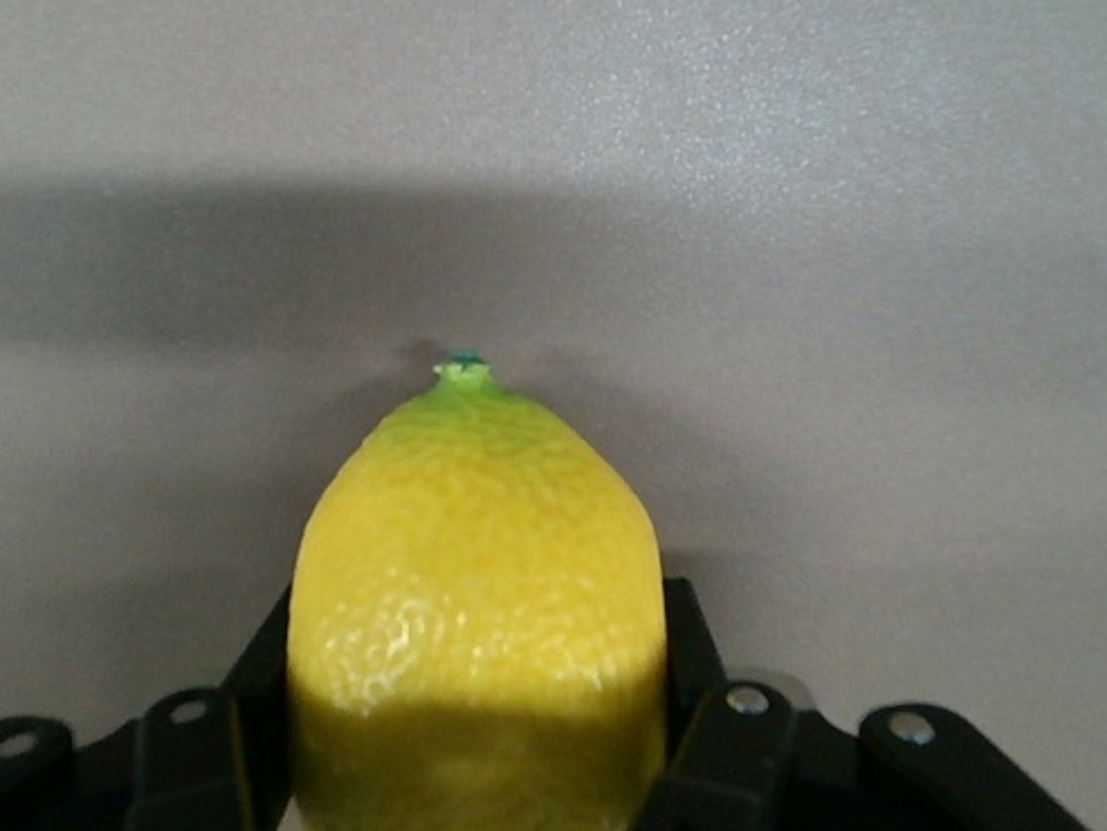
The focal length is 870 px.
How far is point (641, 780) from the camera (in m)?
0.114
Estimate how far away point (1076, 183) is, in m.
0.152
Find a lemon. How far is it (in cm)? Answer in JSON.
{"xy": [477, 603], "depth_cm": 11.0}
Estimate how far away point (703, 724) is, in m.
0.107
